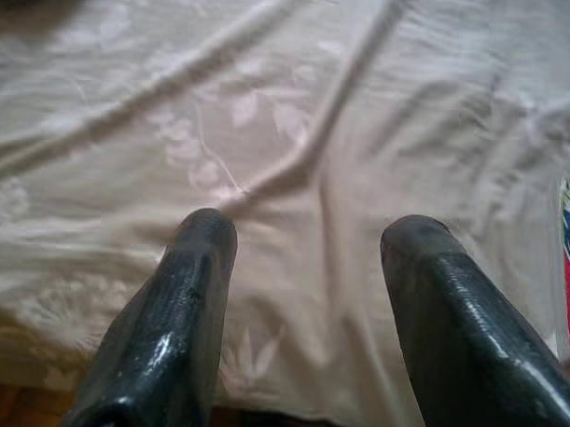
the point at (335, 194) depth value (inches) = 12.0
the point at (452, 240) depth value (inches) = 3.3
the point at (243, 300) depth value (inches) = 10.7
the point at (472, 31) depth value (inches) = 15.0
